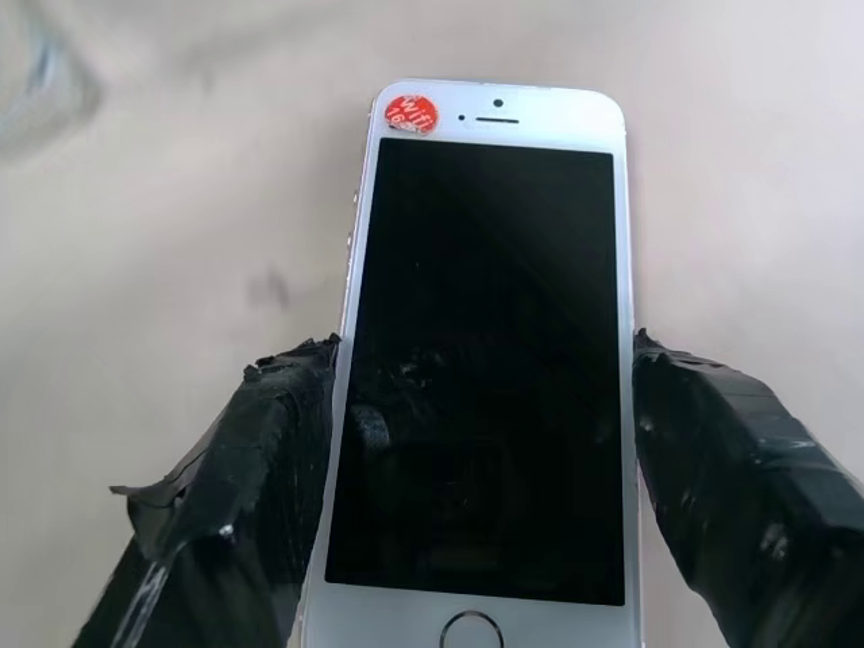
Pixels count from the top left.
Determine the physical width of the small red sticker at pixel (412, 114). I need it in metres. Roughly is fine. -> 0.01 m
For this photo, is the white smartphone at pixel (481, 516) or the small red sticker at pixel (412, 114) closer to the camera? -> the white smartphone
